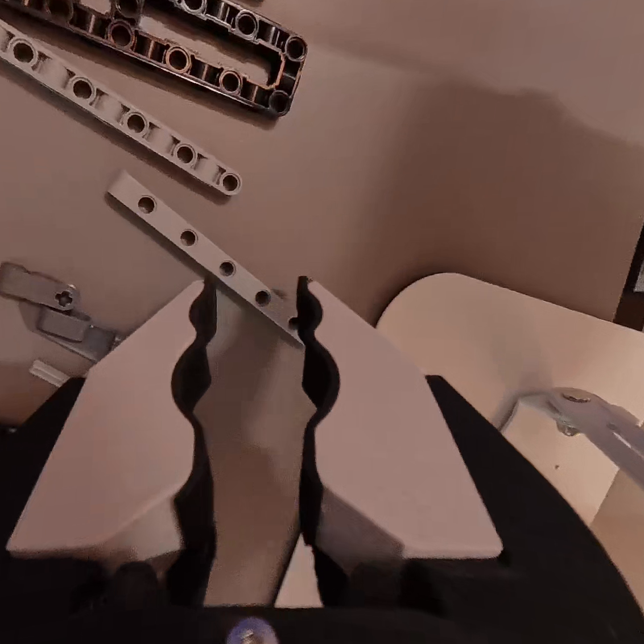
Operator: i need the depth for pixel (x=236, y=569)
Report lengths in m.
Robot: Approximately 0.193m
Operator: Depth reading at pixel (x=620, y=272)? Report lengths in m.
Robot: Approximately 0.231m
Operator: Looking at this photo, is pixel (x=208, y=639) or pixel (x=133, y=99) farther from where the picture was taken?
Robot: Pixel (x=133, y=99)
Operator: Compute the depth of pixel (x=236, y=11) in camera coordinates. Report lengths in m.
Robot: Approximately 0.130m
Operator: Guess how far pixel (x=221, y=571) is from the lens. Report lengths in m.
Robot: Approximately 0.191m
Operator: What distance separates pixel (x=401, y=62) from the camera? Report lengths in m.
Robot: Approximately 0.163m
